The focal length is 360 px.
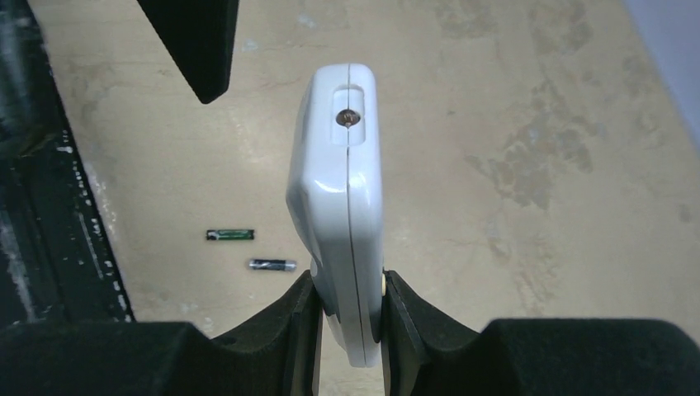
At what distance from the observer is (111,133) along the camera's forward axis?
0.330 metres

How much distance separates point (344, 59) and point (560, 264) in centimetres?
33.8

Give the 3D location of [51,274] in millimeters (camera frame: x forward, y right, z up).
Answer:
(297, -256, -60)

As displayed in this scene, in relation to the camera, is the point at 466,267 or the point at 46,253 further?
the point at 466,267

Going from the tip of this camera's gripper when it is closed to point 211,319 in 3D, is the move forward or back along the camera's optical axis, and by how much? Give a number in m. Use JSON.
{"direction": "forward", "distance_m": 0.173}

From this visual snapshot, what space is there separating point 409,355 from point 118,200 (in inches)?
13.51

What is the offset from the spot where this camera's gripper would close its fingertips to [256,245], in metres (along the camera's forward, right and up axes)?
(0.192, -0.093, -0.014)

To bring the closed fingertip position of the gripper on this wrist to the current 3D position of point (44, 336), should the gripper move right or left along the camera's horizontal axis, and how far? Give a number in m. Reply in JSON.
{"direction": "left", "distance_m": 0.028}

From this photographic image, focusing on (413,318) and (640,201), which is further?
(640,201)

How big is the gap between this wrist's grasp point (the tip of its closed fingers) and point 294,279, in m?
0.208

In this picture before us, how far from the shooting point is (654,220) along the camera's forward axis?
450 mm

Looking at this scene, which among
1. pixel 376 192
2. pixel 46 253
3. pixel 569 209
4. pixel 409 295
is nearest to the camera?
pixel 376 192

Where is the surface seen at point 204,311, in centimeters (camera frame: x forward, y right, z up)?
(32.1, -13.7, -9.7)

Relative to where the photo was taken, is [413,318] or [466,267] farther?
[466,267]

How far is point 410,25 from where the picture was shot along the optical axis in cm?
42.3

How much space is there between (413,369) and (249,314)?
0.299 meters

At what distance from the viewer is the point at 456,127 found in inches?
16.18

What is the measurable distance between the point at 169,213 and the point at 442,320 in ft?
1.026

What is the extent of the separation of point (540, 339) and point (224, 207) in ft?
1.112

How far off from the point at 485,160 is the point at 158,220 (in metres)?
0.347

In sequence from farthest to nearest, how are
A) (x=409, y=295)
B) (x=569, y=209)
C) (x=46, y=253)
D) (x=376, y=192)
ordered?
1. (x=569, y=209)
2. (x=46, y=253)
3. (x=409, y=295)
4. (x=376, y=192)

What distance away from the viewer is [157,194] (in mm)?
330

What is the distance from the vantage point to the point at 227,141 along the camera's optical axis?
13.87 inches

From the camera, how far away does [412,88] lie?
408 millimetres

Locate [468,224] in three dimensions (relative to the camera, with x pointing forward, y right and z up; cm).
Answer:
(39.2, 12.2, -2.4)

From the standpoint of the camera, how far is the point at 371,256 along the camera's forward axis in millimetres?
77

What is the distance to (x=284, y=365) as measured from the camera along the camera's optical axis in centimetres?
6.1
